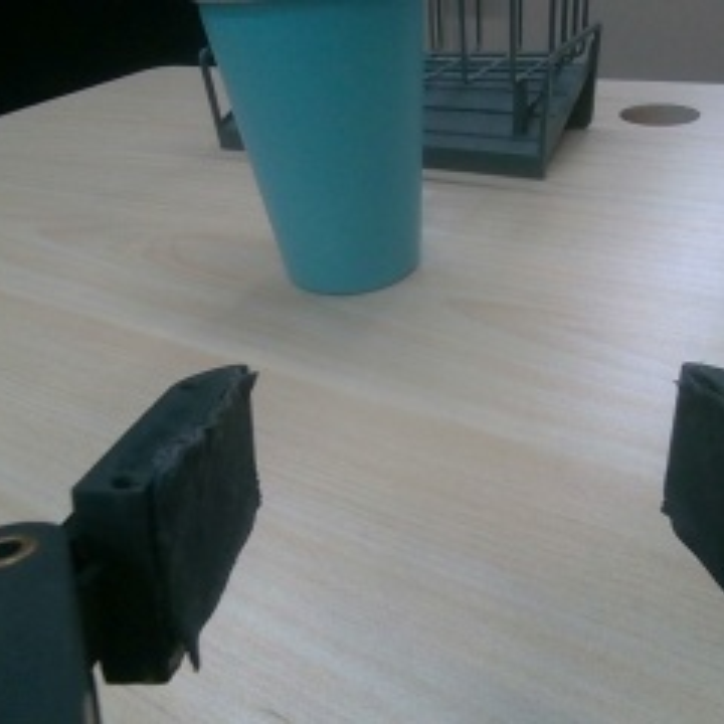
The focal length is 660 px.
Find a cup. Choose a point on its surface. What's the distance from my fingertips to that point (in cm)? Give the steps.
Where the fingertips would meet: at (455, 400), depth ≈ 11.2 cm
Cup: at (318, 55), depth ≈ 21.1 cm
Ahead = object depth - fingertip depth = 21.1 - 11.2 = 9.9 cm
Right of the fingertips ≈ -3.6 cm
Down from the fingertips ≈ -10.5 cm
Distance = √(ahead² + right² + down²) = √(9.9² + (-3.6)² + (-10.5)²) = 14.9 cm
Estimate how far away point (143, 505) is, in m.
0.065
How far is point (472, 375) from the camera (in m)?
0.223
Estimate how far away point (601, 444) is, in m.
0.192
